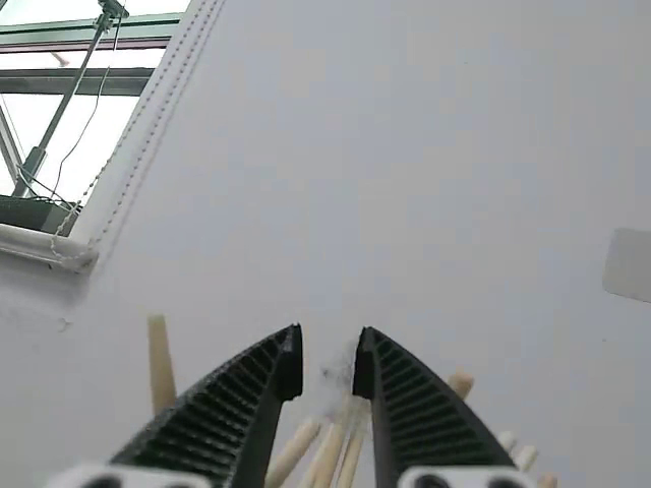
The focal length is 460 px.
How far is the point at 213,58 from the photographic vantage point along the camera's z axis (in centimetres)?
56.9

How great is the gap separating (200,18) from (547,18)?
0.42 m

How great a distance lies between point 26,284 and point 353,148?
39.2cm

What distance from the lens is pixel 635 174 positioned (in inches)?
14.82

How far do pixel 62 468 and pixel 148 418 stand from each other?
9.6 centimetres

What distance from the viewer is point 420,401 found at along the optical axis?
9.7cm

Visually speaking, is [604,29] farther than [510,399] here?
Yes

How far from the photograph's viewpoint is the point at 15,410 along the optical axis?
1.503 ft

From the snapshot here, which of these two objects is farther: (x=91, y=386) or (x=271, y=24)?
(x=271, y=24)

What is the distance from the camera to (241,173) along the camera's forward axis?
0.49 meters

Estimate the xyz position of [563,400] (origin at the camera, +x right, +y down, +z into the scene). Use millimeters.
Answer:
(164, 112, 332)

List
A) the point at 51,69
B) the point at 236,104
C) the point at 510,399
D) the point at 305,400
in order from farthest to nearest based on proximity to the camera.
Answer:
the point at 51,69 → the point at 236,104 → the point at 305,400 → the point at 510,399

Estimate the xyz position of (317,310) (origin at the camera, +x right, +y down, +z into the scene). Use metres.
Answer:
(-0.016, 0.059, 0.409)

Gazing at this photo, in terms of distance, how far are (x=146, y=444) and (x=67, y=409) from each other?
0.44 metres

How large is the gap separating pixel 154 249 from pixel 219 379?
16.46 inches

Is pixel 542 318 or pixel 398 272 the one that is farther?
pixel 398 272

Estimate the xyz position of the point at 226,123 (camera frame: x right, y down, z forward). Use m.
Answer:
(-0.124, -0.138, 0.522)

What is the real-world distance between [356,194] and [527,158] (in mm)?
156

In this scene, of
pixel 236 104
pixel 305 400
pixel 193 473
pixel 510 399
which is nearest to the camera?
pixel 193 473

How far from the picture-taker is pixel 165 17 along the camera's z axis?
0.95 meters

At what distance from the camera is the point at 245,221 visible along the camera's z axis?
0.47 meters

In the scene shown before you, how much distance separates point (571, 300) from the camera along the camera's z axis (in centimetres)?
35.4

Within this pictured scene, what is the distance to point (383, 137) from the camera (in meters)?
0.46
